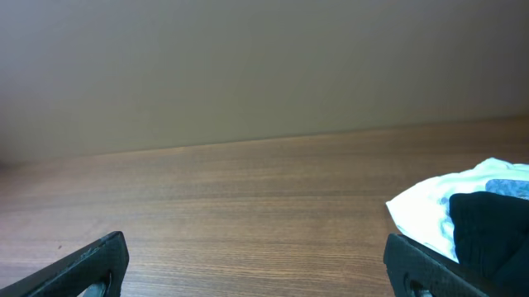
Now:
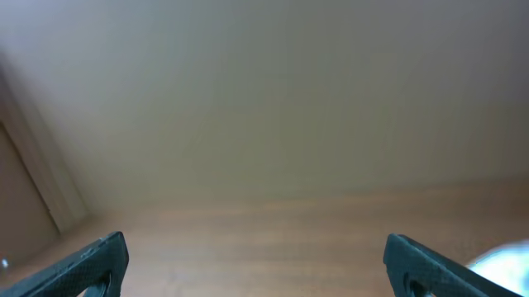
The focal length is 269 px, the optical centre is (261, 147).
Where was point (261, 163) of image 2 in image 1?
[203, 102]
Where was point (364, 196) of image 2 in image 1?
[308, 138]
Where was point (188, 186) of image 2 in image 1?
[121, 127]
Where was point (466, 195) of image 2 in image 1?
[401, 135]
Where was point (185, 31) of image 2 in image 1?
out of view
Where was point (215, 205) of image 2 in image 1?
[152, 149]
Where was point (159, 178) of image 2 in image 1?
[85, 118]
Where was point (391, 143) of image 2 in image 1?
[337, 82]
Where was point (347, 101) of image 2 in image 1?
[296, 33]
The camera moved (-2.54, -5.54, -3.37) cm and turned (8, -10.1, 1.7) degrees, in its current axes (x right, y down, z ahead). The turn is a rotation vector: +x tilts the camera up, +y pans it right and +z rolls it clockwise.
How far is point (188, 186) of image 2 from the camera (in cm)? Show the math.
In image 1: (121, 127)
Lens distortion: small
Corrected for the turn = (121, 127) rotated by (-8, 10.1, -1.7) degrees = (177, 168)
Disparity in y = 168 − 186 = -18 px
Pixels from centre = 168 − 147 = 21 px
Depth = (focal length × move down − pixels from centre × move ahead) / disparity = (269 × (-5.54) − 21 × (-3.37)) / (-18) = (-1490.26 − (-70.77)) / (-18) = -1419.49 / (-18) = 78.9 cm
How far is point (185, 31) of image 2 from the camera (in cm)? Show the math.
In image 1: out of view, so can't triangulate
Depth ≈ 61.1 cm
